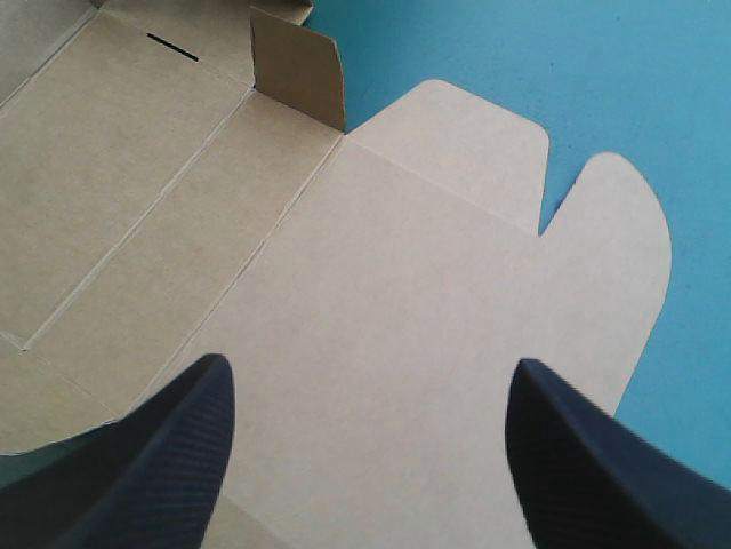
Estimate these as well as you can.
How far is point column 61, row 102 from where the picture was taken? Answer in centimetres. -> 50.6
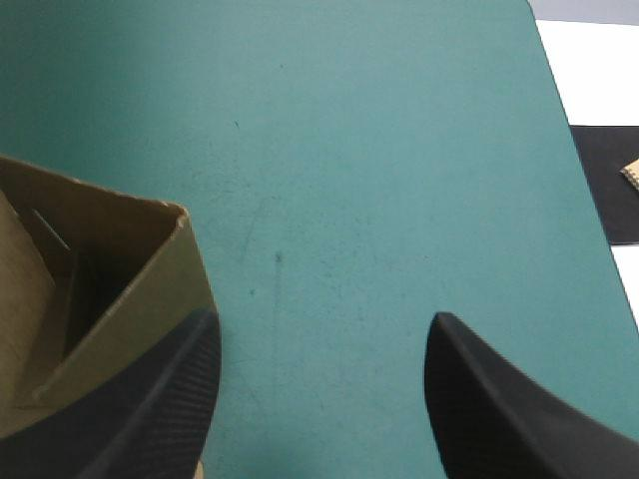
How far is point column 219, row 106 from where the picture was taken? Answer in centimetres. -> 49.4
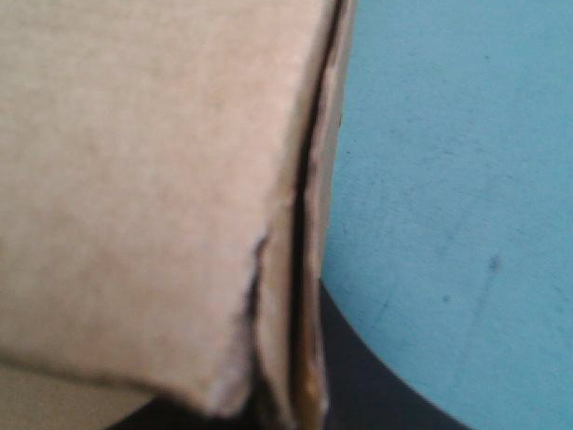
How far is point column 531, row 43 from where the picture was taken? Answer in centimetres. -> 31.9
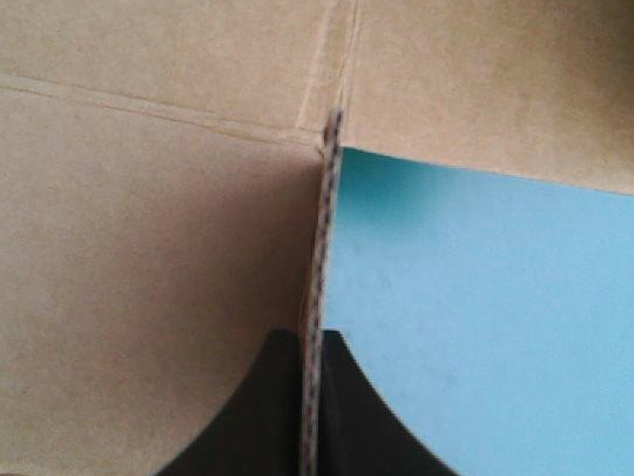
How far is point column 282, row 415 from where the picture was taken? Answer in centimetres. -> 8.7
